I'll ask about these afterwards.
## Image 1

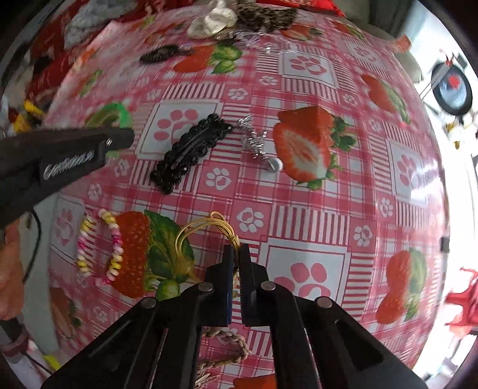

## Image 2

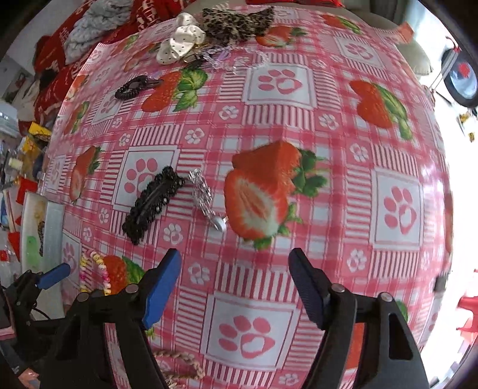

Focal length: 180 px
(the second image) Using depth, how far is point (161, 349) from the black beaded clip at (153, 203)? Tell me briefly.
It comes to 147 mm.
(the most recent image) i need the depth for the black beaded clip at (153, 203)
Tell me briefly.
About 149 mm from the camera.
